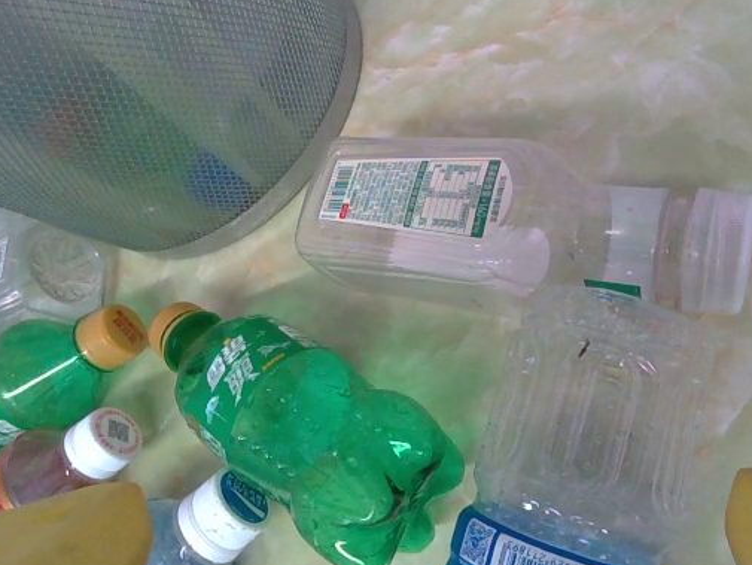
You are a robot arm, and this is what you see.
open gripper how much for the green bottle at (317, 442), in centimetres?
5.2 cm
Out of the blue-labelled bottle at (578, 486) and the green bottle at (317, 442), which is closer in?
The blue-labelled bottle
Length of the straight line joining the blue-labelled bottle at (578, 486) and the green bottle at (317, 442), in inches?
3.4 in
